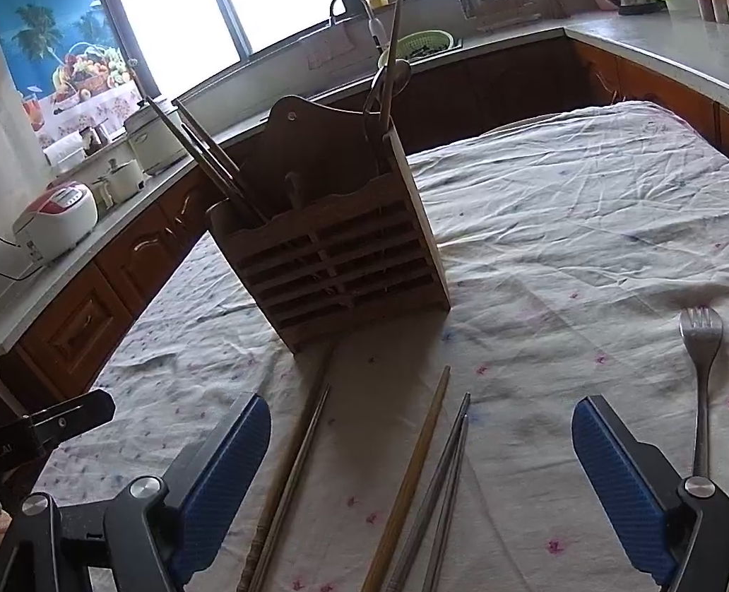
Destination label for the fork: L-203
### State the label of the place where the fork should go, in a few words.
Label L-203

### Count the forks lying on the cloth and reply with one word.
One

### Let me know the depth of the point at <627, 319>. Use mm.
245

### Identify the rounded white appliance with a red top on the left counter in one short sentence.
It is a rice cooker.

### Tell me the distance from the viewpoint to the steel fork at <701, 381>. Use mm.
182

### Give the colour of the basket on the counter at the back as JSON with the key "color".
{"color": "green"}

